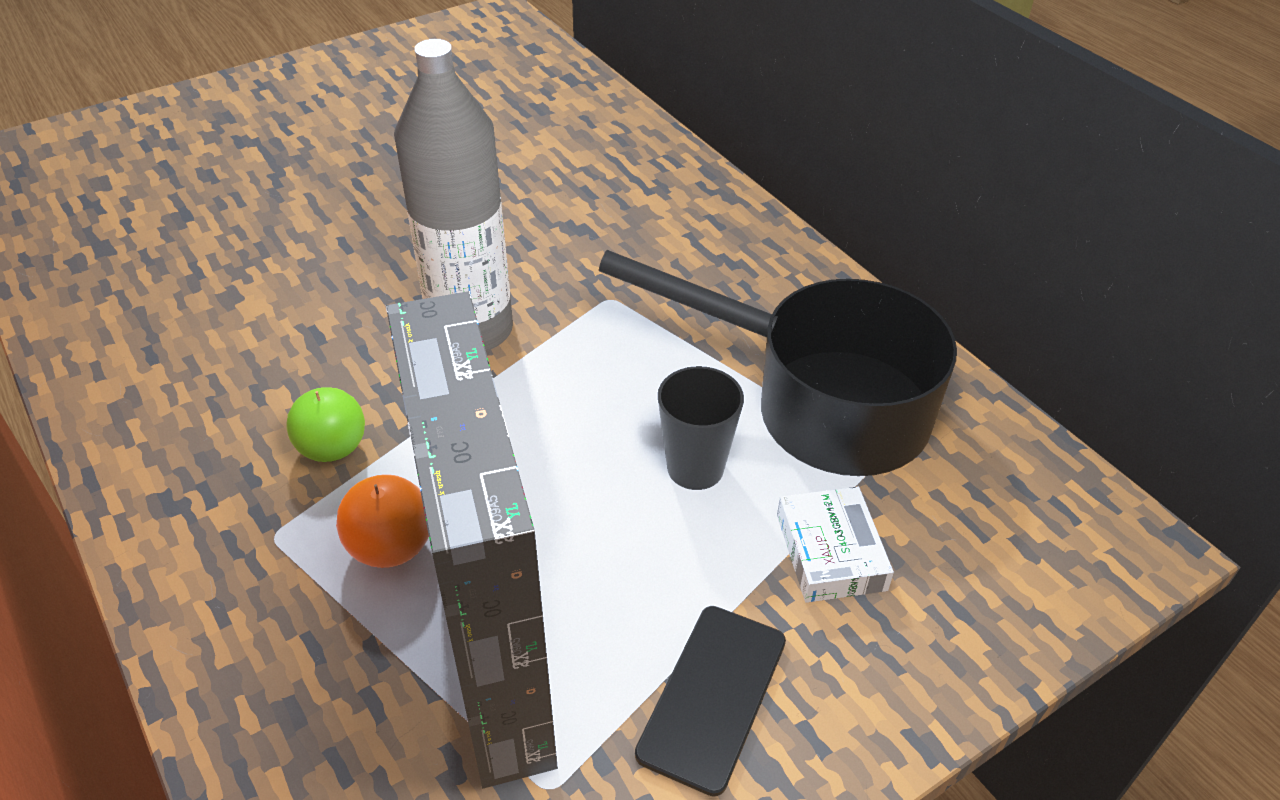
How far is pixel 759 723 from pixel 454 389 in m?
0.360

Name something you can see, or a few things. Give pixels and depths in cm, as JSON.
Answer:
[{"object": "phone", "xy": [711, 700], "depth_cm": 82.1}]

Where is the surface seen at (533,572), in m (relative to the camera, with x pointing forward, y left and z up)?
(0.612, 0.060, -0.098)

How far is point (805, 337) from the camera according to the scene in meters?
1.074

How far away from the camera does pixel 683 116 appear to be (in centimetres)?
160.5

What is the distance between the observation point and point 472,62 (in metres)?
1.512

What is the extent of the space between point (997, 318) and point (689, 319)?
14.03 inches

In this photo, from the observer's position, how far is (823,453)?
97.6 cm

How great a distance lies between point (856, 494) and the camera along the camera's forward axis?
937 mm

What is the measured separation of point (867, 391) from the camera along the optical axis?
41.71 inches

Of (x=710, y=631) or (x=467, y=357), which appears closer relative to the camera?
(x=467, y=357)

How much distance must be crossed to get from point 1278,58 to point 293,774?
3474mm

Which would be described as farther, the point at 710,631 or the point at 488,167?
the point at 488,167

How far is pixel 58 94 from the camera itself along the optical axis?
2988 mm

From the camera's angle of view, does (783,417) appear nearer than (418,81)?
No

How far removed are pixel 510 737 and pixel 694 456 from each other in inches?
11.79

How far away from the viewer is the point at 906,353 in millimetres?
1061

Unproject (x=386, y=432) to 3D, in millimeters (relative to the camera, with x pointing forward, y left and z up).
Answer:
(1022, 240, -31)
